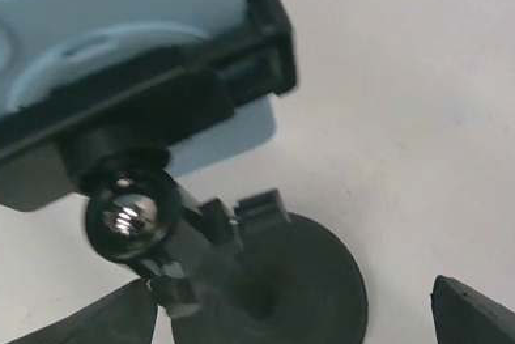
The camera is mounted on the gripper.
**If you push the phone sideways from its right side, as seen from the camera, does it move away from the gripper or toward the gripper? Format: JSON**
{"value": "away from the gripper"}

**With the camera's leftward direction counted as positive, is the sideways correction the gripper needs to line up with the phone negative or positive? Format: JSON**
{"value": "positive"}

